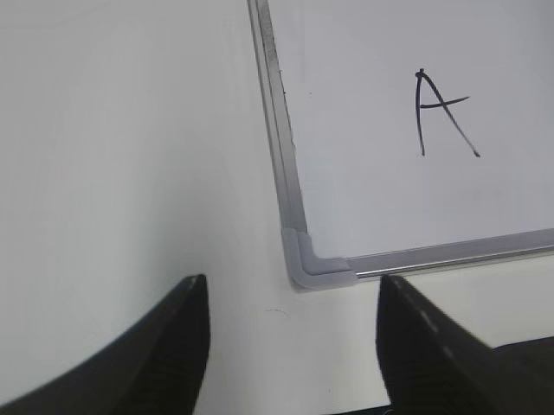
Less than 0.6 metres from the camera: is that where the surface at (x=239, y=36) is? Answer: Yep.
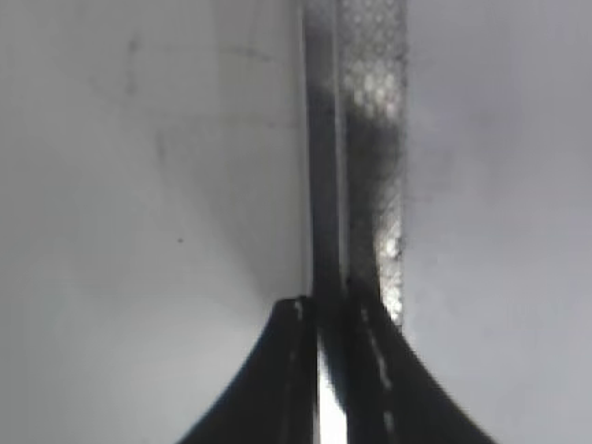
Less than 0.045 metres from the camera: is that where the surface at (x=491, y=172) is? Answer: Nope.
